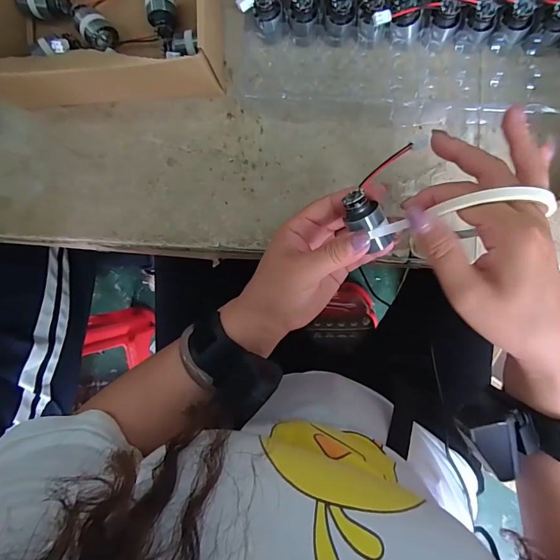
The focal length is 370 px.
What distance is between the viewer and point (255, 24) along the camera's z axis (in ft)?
1.096

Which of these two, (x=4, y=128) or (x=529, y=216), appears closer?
(x=529, y=216)

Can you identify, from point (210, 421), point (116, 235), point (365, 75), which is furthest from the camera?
point (116, 235)

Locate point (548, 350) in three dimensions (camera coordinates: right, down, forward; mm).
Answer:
(156, 40, 205)

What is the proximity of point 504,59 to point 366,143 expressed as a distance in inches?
6.12

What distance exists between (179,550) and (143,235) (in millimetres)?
257

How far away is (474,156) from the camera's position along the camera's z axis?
0.738ft

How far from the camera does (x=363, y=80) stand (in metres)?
0.337

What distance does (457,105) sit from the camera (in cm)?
32.7

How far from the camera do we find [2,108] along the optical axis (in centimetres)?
38.1

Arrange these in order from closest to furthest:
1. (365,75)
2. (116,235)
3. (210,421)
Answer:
(210,421), (365,75), (116,235)

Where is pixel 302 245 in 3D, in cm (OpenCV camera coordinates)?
(1.8, -2.7, 27.8)

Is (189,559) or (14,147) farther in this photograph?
(14,147)

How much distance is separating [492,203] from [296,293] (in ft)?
0.465

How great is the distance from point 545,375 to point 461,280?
0.247 ft

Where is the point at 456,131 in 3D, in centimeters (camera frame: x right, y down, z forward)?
(17.1, -14.4, 33.1)

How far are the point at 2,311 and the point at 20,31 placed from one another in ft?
1.124

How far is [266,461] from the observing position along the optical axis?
240 millimetres

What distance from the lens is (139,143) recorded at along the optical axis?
14.43 inches

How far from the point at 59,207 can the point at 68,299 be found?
0.236 metres

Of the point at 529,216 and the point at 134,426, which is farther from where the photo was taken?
the point at 134,426

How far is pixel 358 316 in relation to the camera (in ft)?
1.814

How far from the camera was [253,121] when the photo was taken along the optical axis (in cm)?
35.5
